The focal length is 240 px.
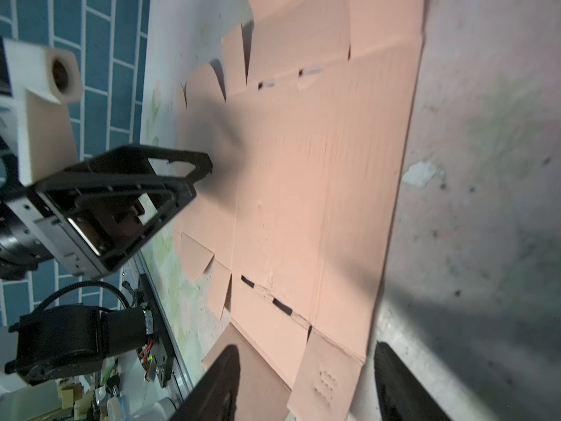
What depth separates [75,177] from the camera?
16.0cm

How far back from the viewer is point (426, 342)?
0.094 meters

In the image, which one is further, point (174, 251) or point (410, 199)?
point (174, 251)

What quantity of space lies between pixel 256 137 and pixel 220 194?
0.074 meters

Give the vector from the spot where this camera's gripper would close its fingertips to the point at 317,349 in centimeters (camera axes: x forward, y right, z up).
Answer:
(4.2, 1.4, -2.2)

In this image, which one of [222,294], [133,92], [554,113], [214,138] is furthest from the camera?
[133,92]

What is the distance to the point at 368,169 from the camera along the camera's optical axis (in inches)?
4.62

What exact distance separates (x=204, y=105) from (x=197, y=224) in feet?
0.413

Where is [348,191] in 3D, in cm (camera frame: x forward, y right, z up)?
(12.7, 3.8, 1.0)

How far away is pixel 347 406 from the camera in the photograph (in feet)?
0.370

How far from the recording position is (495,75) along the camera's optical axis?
0.080 metres

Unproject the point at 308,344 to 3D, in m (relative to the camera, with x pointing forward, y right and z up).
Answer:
(0.140, 0.017, -0.076)

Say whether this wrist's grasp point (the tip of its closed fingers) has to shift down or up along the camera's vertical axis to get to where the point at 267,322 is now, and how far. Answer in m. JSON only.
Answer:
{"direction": "down", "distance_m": 0.026}

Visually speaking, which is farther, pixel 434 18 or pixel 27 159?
pixel 27 159

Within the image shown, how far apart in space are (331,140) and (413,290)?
0.085 meters

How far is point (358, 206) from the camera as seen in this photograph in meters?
0.122

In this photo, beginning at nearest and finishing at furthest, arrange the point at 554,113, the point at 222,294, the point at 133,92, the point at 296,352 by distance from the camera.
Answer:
the point at 554,113, the point at 296,352, the point at 222,294, the point at 133,92

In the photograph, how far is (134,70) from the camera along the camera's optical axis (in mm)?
549

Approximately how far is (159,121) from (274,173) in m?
0.336

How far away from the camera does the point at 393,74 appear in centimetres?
10.9

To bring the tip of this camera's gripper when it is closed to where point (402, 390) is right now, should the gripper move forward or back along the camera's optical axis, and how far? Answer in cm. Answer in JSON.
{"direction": "back", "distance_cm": 2.8}

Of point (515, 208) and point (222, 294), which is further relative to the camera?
point (222, 294)

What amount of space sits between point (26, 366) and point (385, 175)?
0.433 meters

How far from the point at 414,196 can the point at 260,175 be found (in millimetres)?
120

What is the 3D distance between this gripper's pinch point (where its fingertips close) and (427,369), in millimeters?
56

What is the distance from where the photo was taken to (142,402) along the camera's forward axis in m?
0.506

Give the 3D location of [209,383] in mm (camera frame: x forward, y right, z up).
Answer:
(74, -21, -50)
